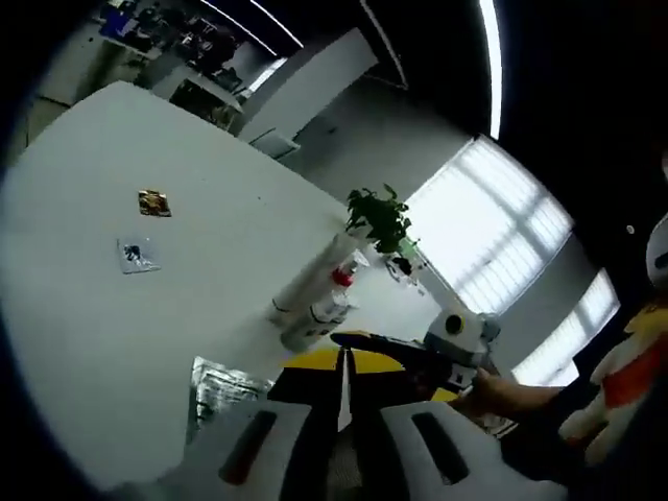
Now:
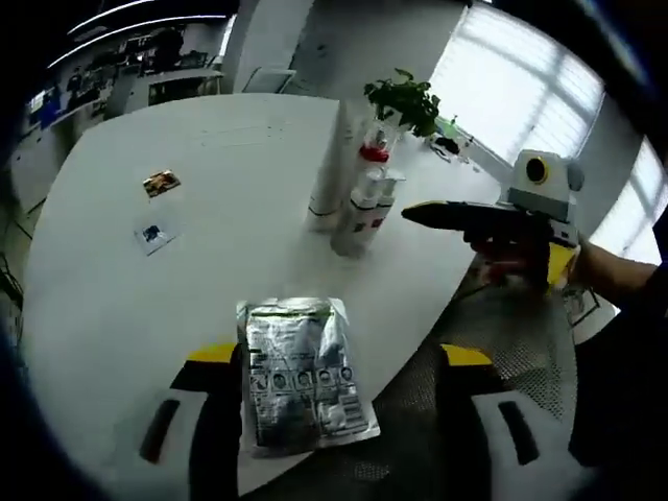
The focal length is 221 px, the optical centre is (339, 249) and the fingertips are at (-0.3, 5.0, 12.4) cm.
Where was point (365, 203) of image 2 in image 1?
[323, 317]
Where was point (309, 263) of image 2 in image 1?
[257, 346]
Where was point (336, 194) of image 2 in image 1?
[299, 298]
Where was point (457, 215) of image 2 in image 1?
[377, 346]
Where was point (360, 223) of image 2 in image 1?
[312, 330]
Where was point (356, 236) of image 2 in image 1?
[305, 338]
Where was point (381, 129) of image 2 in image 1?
[354, 259]
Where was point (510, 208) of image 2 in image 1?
[424, 348]
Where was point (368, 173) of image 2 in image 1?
[334, 296]
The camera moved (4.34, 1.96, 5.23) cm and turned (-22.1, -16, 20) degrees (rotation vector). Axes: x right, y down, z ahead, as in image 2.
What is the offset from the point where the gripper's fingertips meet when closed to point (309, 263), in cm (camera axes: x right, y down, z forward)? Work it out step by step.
Same point in image 1: (257, 346)
Lens distortion: too large to triangulate
Estimated depth ≈ 27.8 cm
Right of the camera = (x - centre x) * depth / focal length = (309 - 339) * 27.8 / 221 = -3.8 cm
Down from the camera = (y - centre y) * depth / focal length = (263 - 249) * 27.8 / 221 = 1.8 cm
Offset = (right, down, depth) - fingertips = (-3.8, 1.8, 27.8) - (-0.3, 5.0, 12.4) = (-3.5, -3.2, 15.4) cm
If I closed now, would that point be between the fingertips? no
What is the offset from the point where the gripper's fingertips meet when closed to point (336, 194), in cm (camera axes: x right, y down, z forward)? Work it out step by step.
Same point in image 1: (299, 298)
Lens distortion: small
Without the rotation = (299, 298) rotated by (22.1, 16, -20) degrees = (365, 213)
Disparity in x = 365 - 336 = 29 px
Pixels from centre = 365 - 339 = 26 px
Depth = (focal length * move right - pixels from centre * move ahead) / disparity = (221 * 4.34 - 26 * 5.23) / 29 = (959.14 - 135.98) / 29 = 823.16 / 29 = 28.4 cm
Right of the camera ≈ -0.3 cm
Down from the camera ≈ -7.3 cm
Offset = (right, down, depth) - fingertips = (-0.3, -7.3, 28.4) - (-0.3, 5.0, 12.4) = (0.0, -12.3, 16.0) cm
If I closed now, would that point be between the fingertips? no
